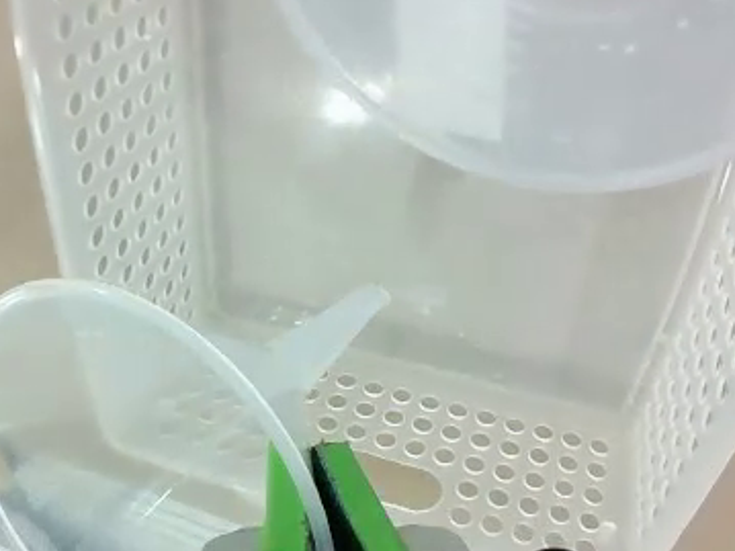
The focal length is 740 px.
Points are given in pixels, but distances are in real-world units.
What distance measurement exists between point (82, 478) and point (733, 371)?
19.3 cm

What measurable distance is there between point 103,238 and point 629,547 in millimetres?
215

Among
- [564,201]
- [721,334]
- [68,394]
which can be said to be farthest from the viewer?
[564,201]

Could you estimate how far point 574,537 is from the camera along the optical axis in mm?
257

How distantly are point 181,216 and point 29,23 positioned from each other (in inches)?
4.61

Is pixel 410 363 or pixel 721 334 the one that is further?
pixel 410 363

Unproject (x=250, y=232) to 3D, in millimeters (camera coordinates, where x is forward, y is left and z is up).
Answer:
(300, 47, 18)

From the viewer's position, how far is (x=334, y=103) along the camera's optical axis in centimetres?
25.7

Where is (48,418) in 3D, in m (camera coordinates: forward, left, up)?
(0.192, 0.089, -0.040)

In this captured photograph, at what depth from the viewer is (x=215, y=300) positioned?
1.067 ft

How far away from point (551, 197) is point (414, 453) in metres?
0.112

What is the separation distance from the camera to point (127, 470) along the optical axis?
20.8cm

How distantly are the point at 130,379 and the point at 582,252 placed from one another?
0.531 ft

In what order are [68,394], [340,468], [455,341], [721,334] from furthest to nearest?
[455,341], [721,334], [68,394], [340,468]

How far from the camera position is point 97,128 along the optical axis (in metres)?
0.218

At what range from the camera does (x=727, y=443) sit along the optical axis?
0.199 meters

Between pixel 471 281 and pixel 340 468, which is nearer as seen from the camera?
pixel 340 468

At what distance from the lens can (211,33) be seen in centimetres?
25.2

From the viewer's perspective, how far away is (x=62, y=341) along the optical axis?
177mm

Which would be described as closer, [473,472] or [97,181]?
[97,181]

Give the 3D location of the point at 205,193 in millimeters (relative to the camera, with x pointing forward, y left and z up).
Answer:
(293, 65, 33)

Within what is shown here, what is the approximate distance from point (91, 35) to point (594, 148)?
0.494ft

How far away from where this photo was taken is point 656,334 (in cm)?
27.1
